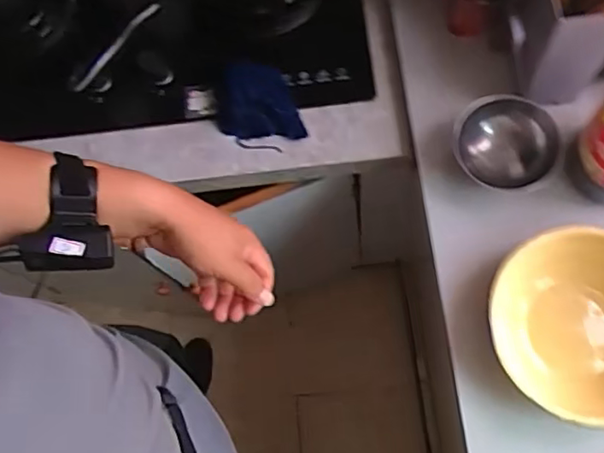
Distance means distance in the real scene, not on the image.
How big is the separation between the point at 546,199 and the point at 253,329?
3.121ft

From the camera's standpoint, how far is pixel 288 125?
33.73 inches

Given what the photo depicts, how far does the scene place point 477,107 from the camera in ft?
2.469

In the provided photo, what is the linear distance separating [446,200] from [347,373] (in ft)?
2.713

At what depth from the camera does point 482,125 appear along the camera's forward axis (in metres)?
0.762

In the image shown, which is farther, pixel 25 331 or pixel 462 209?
pixel 462 209

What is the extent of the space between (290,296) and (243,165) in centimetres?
67.0

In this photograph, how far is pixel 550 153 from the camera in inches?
27.88

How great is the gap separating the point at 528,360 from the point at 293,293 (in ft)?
2.859

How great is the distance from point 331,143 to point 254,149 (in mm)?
113

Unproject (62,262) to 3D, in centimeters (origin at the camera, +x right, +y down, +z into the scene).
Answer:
(-19.9, 3.0, 50.4)

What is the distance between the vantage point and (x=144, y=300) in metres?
1.500

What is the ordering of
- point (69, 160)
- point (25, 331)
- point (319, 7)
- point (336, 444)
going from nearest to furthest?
point (25, 331), point (69, 160), point (319, 7), point (336, 444)

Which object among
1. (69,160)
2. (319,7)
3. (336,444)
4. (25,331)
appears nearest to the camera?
(25,331)

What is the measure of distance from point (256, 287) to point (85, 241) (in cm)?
16.4

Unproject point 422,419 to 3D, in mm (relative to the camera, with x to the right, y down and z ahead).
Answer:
(294, 470, 1412)

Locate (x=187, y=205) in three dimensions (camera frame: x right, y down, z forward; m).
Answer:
(-0.105, -0.019, 0.546)

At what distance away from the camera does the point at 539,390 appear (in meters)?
0.649

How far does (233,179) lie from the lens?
0.881 metres

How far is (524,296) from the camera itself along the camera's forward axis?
0.679 metres

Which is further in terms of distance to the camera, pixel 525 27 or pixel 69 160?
pixel 525 27

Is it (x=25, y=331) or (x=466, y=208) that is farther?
(x=466, y=208)

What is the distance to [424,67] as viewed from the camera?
36.01 inches
